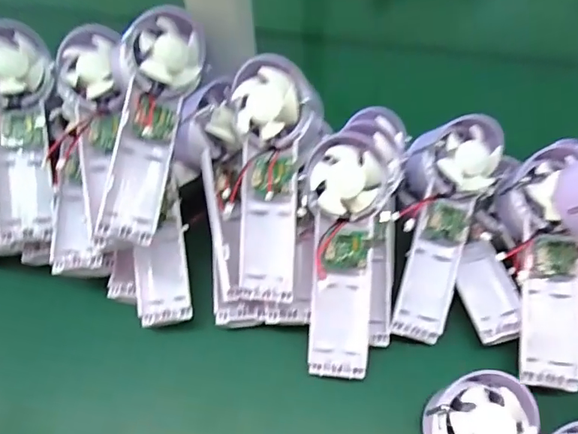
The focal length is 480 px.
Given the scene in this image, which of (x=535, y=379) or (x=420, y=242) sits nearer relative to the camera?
(x=535, y=379)

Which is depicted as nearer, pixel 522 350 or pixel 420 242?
pixel 522 350

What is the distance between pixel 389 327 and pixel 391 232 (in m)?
0.074

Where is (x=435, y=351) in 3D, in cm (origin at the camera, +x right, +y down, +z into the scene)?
(11.4, 10.6, 37.4)

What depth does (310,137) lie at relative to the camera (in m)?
0.377

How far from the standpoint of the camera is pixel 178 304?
381 millimetres

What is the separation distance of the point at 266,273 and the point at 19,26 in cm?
28.7

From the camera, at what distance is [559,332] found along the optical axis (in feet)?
1.158

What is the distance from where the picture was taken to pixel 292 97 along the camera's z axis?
33.6cm

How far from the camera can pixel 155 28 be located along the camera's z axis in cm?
36.5

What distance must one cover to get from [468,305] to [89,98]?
13.36 inches

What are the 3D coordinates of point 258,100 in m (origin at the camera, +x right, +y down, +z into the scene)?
(-0.022, -0.083, 0.344)

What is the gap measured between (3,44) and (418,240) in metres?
0.371

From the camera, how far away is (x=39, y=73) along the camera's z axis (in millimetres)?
402

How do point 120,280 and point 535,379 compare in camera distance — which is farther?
point 120,280

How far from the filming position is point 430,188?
37.6 cm

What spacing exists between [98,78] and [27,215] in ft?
0.428

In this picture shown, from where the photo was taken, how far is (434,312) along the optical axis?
0.373 metres

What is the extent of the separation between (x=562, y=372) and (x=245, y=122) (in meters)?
0.290

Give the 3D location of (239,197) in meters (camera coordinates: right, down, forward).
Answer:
(-0.038, -0.015, 0.364)

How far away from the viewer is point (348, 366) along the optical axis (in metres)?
0.352
